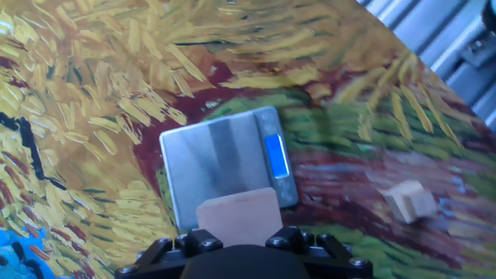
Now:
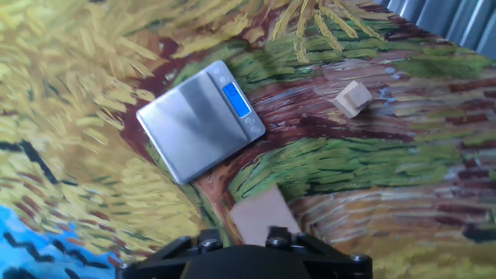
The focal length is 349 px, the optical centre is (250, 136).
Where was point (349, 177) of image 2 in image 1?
out of view
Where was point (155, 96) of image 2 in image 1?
[187, 121]
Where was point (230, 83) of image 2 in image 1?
[275, 134]
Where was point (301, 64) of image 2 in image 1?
[360, 140]
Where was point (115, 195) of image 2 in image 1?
[103, 215]
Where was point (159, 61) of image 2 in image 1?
[205, 84]
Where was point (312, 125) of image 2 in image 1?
[352, 212]
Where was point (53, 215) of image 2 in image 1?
[24, 213]
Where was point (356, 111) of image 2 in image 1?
[411, 218]
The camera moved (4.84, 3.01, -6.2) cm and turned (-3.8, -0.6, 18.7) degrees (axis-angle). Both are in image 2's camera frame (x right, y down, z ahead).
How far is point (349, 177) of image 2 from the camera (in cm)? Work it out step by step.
Same point in image 1: out of view, so can't triangulate
Depth by eye ~ 42.0 cm
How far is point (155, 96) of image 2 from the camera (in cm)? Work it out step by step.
Same point in image 1: (187, 121)
Lens distortion: small
Corrected for the turn = (187, 121) rotated by (3.8, 0.6, -18.7) degrees = (185, 119)
Parallax in x = 185 - 155 = 30 px
Pixels from centre = 185 - 250 = -65 px
Depth = (focal length * move right - pixels from centre * move ahead) / parallax = (349 * 4.84 - (-65) * (-6.2)) / 30 = (1689.16 - 403) / 30 = 1286.16 / 30 = 42.9 cm
